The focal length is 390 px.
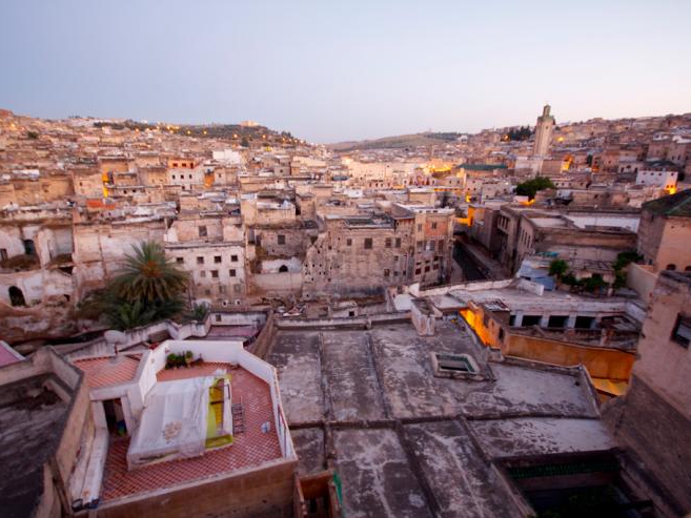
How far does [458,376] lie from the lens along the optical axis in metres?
14.8

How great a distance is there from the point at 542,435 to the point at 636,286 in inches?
630

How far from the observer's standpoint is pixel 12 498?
7045 mm

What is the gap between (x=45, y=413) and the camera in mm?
9389

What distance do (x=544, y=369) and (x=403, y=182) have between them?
46.3 m

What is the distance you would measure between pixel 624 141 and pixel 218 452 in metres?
92.5

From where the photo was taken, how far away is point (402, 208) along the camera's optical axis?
103 ft

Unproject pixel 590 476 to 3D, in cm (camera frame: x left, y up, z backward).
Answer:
(-679, -604, -1109)

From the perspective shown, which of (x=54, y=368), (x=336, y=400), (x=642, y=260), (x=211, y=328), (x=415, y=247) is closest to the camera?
(x=54, y=368)

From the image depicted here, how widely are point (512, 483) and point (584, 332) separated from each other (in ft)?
37.5

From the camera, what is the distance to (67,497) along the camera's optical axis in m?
7.44

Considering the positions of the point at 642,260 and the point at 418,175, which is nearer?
the point at 642,260

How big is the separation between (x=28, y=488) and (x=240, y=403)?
4934mm

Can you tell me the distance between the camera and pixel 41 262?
25.6 m

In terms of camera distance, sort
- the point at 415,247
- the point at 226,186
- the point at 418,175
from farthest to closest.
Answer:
the point at 418,175 > the point at 226,186 > the point at 415,247

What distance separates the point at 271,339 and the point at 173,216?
16.9m

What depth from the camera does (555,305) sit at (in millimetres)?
21573

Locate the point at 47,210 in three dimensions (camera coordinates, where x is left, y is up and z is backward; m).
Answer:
(21.78, 3.54, -28.15)

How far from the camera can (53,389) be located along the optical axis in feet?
33.0

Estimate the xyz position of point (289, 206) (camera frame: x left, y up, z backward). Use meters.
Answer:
(4.69, 4.40, -32.73)

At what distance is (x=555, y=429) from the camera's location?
12.4 m

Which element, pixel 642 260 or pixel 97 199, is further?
pixel 97 199

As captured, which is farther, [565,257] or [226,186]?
[226,186]
